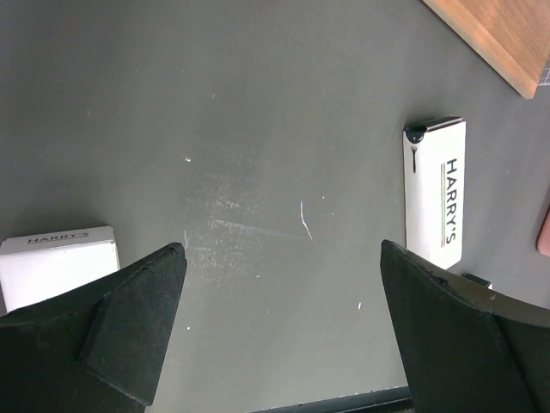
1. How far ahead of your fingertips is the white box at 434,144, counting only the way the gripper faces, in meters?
Around 0.176 m forward.
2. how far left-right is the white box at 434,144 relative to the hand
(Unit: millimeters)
Approximately 148 mm to the right.
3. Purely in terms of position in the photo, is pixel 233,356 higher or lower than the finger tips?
In the photo, pixel 233,356 appears lower than the finger tips.
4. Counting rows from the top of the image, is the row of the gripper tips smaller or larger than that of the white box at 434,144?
The row number is larger for the gripper tips.
